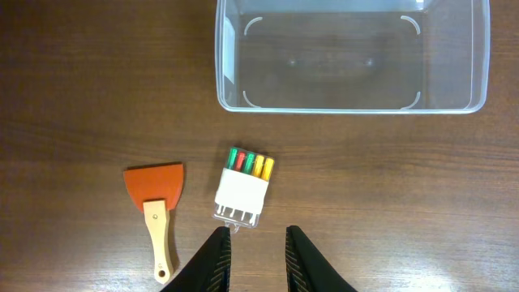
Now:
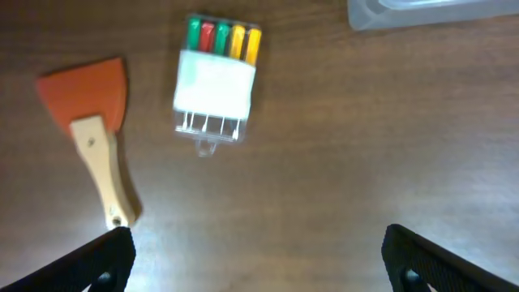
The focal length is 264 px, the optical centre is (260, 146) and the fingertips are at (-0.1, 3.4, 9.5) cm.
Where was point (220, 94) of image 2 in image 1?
[245, 198]
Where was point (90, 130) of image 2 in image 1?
[155, 209]
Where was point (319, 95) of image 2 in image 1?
[306, 200]
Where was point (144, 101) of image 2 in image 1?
[193, 192]
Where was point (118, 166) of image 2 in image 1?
[168, 233]
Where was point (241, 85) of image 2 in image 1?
[258, 192]
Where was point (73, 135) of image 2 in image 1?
[143, 210]
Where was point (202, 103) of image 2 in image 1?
[232, 200]
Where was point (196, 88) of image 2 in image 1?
[230, 191]
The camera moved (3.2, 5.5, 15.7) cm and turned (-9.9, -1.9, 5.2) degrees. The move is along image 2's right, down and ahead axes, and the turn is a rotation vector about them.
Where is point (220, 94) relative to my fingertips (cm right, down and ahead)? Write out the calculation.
Match in image 1: (245, 198)
Lens distortion: small
Without the rotation = (245, 198) rotated by (9.9, 1.9, -5.2) degrees = (257, 152)
Shift in y = 152 − 94 = 58 px
Pixels from centre = 152 − 146 = 6 px
Depth = (focal length × move down − pixels from centre × move ahead) / shift = (264 × 5.5 − 6 × 15.7) / 58 = (1452 − 94.2) / 58 = 1357.8 / 58 = 23.4 cm
Right of the camera = (x − centre x) × depth / focal length = (220 − 260) × 23.4 / 264 = -3.5 cm
Down from the camera = (y − centre y) × depth / focal length = (94 − 146) × 23.4 / 264 = -4.6 cm
Offset = (right, down, depth) − fingertips = (-3.5, -4.6, 23.4) − (-0.1, 3.4, 9.5) = (-3.4, -8.0, 13.9) cm
Between the fingers? no
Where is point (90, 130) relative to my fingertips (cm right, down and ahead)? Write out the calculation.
Match in image 1: (155, 209)
Lens distortion: small
Without the rotation = (155, 209) rotated by (9.9, 1.9, -5.2) degrees = (172, 170)
Shift in x = 172 − 90 = 82 px
Pixels from centre = 172 − 260 = -88 px
Depth = (focal length × move right − pixels from centre × move ahead) / shift = (264 × 3.2 − (-88) × 15.7) / 82 = (844.8 − (-1381.6)) / 82 = 2226.4 / 82 = 27.2 cm
Right of the camera ≈ -17.7 cm
Down from the camera ≈ -1.6 cm
Offset = (right, down, depth) − fingertips = (-17.7, -1.6, 27.2) − (-0.1, 3.4, 9.5) = (-17.6, -5.0, 17.7) cm
Between the fingers? no
